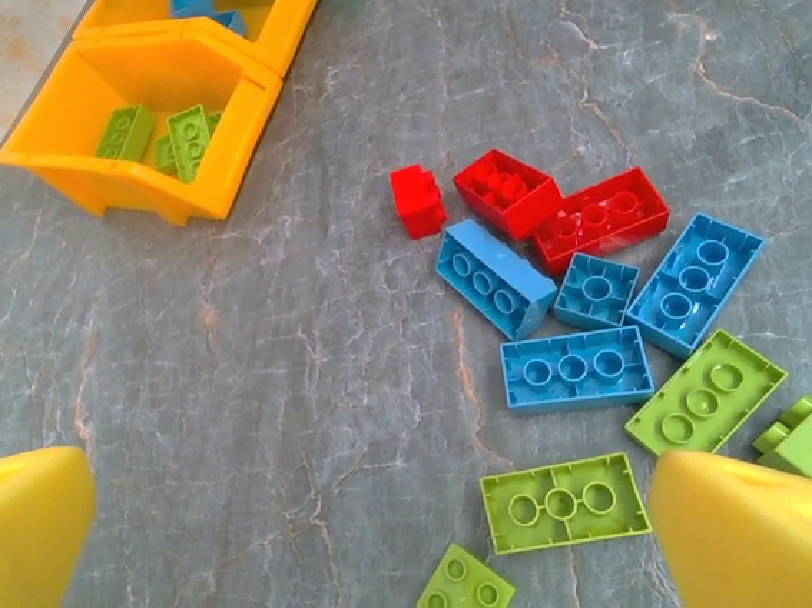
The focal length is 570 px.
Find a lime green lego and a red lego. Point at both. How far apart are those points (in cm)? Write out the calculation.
Lime green lego: pixel (577, 501), depth ≈ 23.9 cm
Red lego: pixel (507, 192), depth ≈ 30.0 cm
Difference in the image plane ≈ 14.1 cm
Depth difference = 30.0 - 23.9 = 6.1 cm
Distance = √(difference in the image plane² + depth difference²) = √(14.1² + 6.1²) = 15.4 cm
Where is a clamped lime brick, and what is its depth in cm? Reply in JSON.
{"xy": [794, 444], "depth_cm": 21.2}
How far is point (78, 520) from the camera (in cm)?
9.0
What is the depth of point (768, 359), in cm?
25.4
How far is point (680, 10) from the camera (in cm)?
35.4
